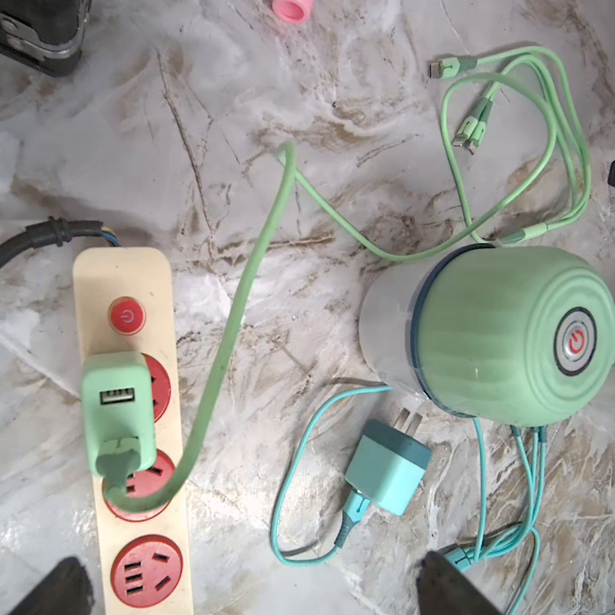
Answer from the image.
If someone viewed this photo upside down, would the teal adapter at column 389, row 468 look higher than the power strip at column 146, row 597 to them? no
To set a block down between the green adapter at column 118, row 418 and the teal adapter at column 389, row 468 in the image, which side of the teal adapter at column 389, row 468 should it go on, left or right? left
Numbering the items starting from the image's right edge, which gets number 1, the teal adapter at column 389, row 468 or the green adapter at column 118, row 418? the teal adapter
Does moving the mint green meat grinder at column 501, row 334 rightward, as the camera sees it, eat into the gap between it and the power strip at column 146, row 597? no
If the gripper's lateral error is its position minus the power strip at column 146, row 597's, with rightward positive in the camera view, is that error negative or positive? positive
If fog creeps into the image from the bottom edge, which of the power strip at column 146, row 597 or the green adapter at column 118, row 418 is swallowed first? the power strip
